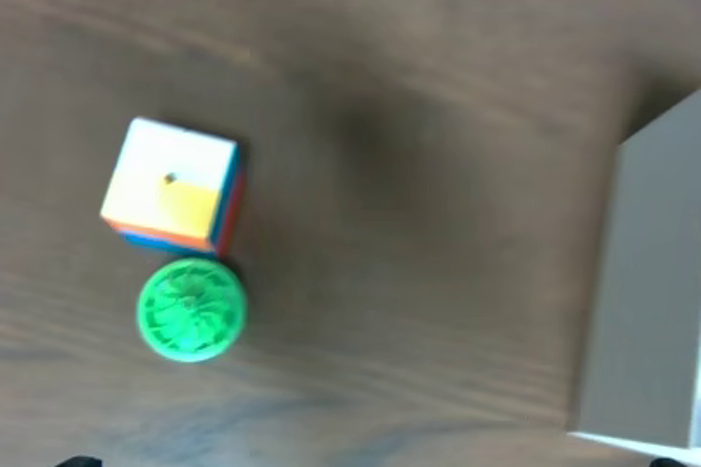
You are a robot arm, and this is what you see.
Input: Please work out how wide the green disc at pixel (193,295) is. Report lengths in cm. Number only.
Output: 5.2
